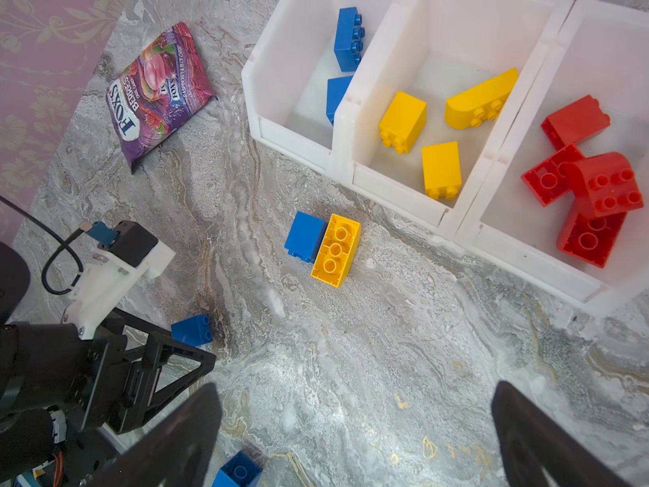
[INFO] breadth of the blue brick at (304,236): 0.036 meters
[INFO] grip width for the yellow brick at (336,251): 0.038 meters
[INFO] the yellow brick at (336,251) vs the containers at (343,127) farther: the yellow brick
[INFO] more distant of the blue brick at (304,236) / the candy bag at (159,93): the candy bag
